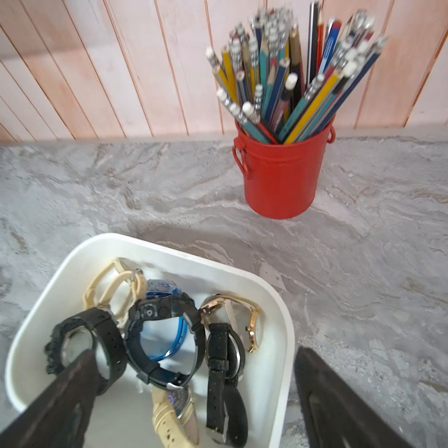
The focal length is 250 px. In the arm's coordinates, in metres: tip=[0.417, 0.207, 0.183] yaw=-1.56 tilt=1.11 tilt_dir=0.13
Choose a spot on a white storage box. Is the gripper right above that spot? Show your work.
White storage box: pixel (132, 408)
Spot straight below the gripper: (240, 393)
Gap right in the image ≈ -0.110 m
Gap up in the image ≈ -0.009 m
Image right, in the arm's axes = (cos(yaw), sin(yaw)) = (cos(-1.56), sin(-1.56)) = (0.011, -1.000)
Image up, in the arm's axes = (-sin(yaw), cos(yaw)) = (1.000, 0.011)
Move = gap right × image right + gap up × image up = -0.110 × (0.011, -1.000) + (-0.009) × (1.000, 0.011) = (-0.010, 0.110) m
New position = tip + move = (0.417, 0.207) + (-0.010, 0.110) = (0.407, 0.317) m
Distance to move = √((-0.010)² + 0.110²) = 0.110 m
Lined up (within 0.02 m)? 0.110 ≥ 0.02, so no
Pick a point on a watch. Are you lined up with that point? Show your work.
Watch: pixel (174, 305)
Spot straight below the gripper: (240, 393)
Gap right in the image ≈ -0.049 m
Gap up in the image ≈ 0.061 m
Image right, in the arm's axes = (cos(yaw), sin(yaw)) = (cos(-1.56), sin(-1.56)) = (0.011, -1.000)
Image up, in the arm's axes = (-sin(yaw), cos(yaw)) = (1.000, 0.011)
Move = gap right × image right + gap up × image up = -0.049 × (0.011, -1.000) + 0.061 × (1.000, 0.011) = (0.060, 0.050) m
New position = tip + move = (0.417, 0.207) + (0.060, 0.050) = (0.477, 0.257) m
Distance to move = √(0.060² + 0.050²) = 0.078 m
Lined up (within 0.02 m)? 0.078 ≥ 0.02, so no
